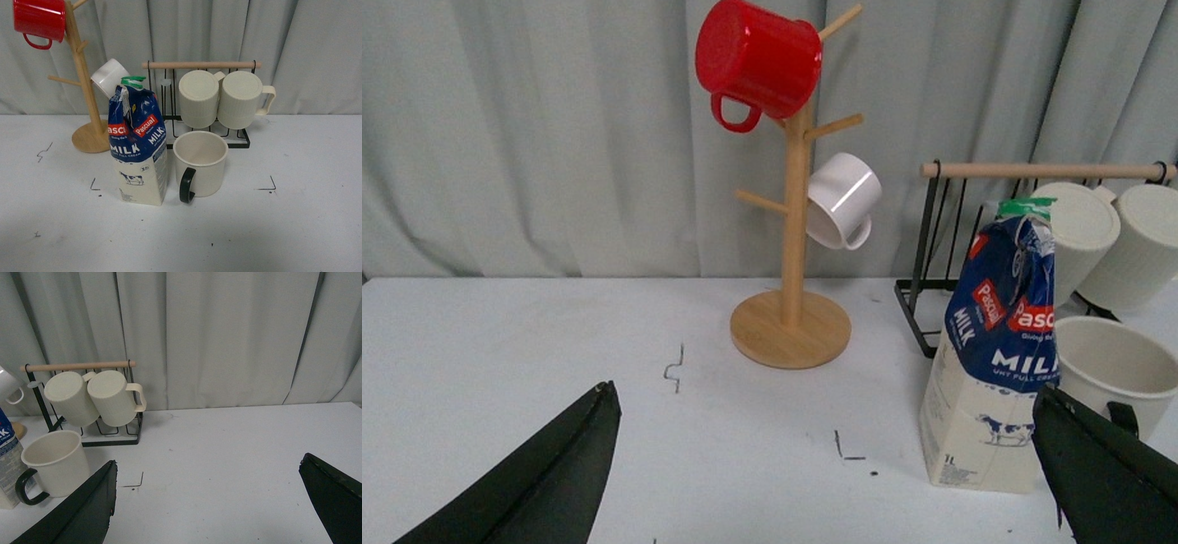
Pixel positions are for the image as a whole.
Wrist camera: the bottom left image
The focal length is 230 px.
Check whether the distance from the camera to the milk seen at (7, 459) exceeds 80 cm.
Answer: Nope.
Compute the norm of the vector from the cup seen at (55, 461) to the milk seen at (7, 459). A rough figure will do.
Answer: About 8 cm.
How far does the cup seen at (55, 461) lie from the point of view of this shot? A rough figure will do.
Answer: About 35 cm.
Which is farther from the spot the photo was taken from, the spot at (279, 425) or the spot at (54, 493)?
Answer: The spot at (279, 425).
